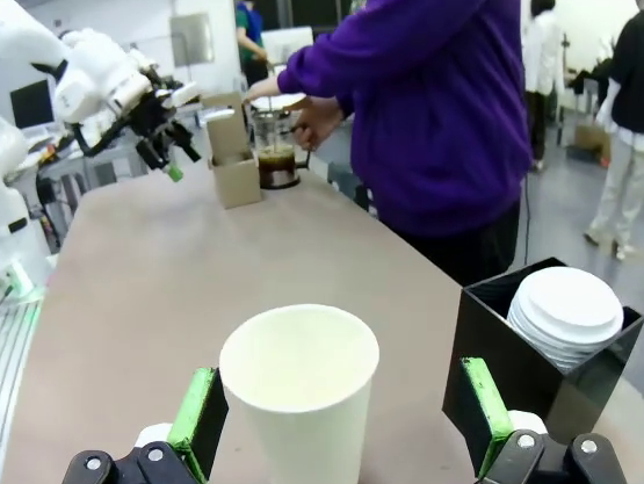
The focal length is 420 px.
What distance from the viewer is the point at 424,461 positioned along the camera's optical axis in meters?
0.326

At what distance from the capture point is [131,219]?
85.4 cm

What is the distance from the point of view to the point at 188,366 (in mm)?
454

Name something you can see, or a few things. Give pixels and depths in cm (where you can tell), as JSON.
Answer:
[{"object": "glass carafe", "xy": [277, 153]}, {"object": "cup", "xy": [299, 410]}, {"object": "carrier", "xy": [232, 160], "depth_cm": 89.8}]

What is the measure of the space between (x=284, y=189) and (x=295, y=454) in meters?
0.755

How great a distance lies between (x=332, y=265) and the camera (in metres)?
0.629

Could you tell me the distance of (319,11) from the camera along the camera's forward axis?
19.876 feet

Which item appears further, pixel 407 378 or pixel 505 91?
pixel 505 91

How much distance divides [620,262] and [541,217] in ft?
2.613

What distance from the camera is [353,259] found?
2.095ft

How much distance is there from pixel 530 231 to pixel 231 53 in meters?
5.141

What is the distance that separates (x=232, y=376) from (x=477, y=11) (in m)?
0.607

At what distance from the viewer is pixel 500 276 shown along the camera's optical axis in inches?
12.50

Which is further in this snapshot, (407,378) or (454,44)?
(454,44)

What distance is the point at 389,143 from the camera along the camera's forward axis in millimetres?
696

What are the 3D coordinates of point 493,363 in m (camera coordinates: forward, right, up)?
(0.286, 0.128, -0.089)

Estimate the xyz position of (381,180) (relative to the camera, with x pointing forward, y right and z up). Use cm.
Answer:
(74.2, 10.5, 11.0)

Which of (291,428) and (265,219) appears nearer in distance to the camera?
(291,428)
